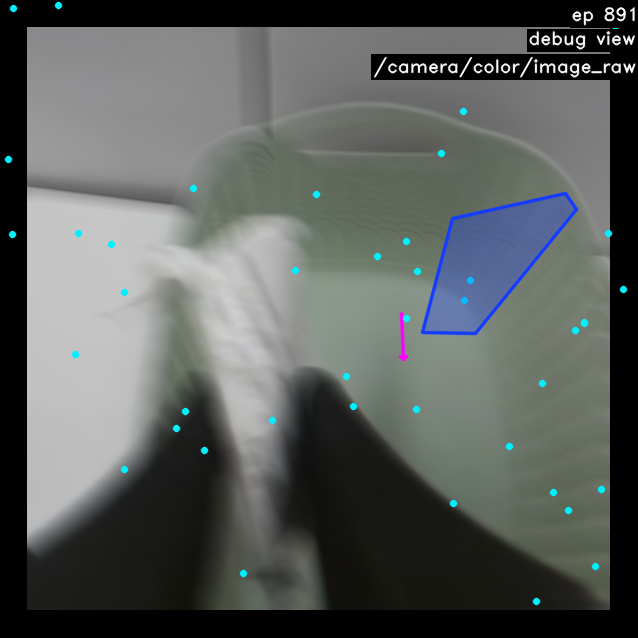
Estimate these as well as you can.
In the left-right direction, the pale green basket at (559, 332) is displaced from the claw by 12 cm right.
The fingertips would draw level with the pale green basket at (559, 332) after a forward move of 11 cm.
